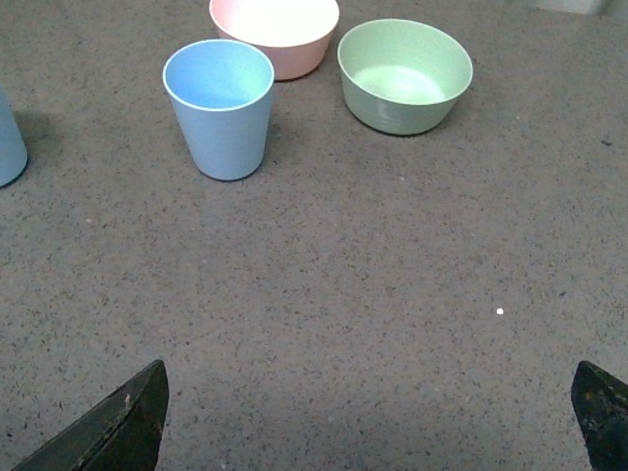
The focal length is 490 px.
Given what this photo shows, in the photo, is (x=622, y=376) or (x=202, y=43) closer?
(x=622, y=376)

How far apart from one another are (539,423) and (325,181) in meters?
0.235

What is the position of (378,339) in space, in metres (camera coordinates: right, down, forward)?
(0.043, 0.070, 0.326)

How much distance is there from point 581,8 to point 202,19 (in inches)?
17.85

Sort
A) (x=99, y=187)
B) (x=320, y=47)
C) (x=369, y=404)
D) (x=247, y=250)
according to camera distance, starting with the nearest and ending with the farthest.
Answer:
(x=369, y=404) < (x=247, y=250) < (x=99, y=187) < (x=320, y=47)

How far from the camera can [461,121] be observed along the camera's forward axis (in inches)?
18.27

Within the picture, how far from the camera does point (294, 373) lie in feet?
1.006

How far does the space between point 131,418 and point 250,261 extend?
27.4cm

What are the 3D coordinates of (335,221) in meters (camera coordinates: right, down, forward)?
(0.017, -0.010, 0.382)

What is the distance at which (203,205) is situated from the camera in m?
0.381

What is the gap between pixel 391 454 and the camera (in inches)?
11.09

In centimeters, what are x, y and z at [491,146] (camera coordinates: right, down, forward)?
(16.1, -8.0, 44.7)

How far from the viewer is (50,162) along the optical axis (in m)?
0.396

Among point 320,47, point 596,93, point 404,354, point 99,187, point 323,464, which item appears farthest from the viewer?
point 596,93

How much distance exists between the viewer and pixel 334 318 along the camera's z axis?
0.332 m

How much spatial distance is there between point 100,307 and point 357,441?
7.37 inches

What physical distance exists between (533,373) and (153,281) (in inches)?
10.37

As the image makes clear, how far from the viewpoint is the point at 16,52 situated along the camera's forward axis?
0.473 metres

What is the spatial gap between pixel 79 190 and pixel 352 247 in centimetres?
21.4

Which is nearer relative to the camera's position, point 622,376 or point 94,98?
point 622,376

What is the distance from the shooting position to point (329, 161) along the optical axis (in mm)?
420

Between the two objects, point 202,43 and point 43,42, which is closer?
point 202,43

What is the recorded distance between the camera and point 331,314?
0.334 meters
